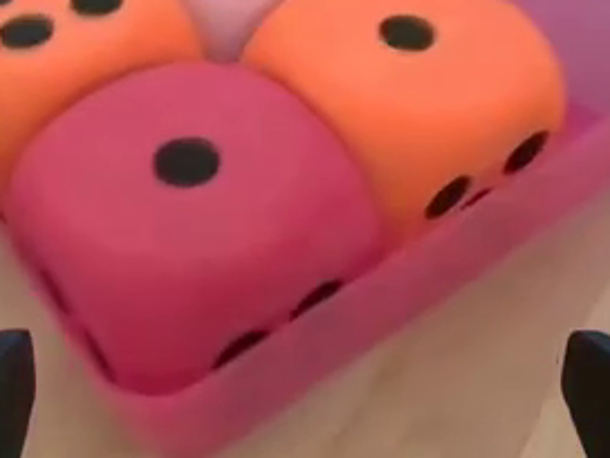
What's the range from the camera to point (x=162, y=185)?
0.176 metres

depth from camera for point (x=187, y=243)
0.168 metres

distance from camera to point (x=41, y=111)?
0.200 metres

